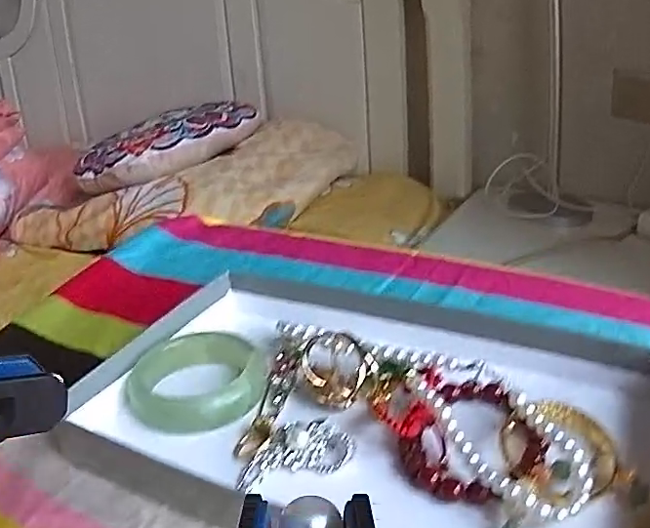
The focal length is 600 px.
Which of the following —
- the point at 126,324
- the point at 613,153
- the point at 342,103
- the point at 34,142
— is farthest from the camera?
the point at 34,142

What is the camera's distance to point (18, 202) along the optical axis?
1159 mm

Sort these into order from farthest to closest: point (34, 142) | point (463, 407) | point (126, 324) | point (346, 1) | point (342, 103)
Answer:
point (34, 142)
point (342, 103)
point (346, 1)
point (126, 324)
point (463, 407)

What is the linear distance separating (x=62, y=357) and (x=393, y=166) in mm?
909

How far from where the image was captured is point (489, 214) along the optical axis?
3.192 feet

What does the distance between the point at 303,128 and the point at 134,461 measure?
100.4cm

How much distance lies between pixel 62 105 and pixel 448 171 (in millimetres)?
1136

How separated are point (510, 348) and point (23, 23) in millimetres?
1772

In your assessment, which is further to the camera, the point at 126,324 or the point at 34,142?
the point at 34,142

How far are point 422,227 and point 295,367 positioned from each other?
2.252ft

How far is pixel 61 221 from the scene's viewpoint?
1.064 metres

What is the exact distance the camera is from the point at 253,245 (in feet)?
1.746

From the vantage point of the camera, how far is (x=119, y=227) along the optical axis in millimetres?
981

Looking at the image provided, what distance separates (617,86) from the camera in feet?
3.124

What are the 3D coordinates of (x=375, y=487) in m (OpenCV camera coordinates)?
(0.023, 0.100, 0.257)

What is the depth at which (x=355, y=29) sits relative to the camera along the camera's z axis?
1116 millimetres

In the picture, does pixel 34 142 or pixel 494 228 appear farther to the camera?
pixel 34 142

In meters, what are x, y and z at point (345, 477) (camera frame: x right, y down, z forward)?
(0.010, 0.098, 0.264)

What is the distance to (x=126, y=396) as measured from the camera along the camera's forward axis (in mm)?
324

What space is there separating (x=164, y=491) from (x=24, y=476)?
0.306 feet

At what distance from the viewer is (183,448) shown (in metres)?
0.288

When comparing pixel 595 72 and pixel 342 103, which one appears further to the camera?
pixel 342 103

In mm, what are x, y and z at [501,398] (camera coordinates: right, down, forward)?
(93, 68, 300)
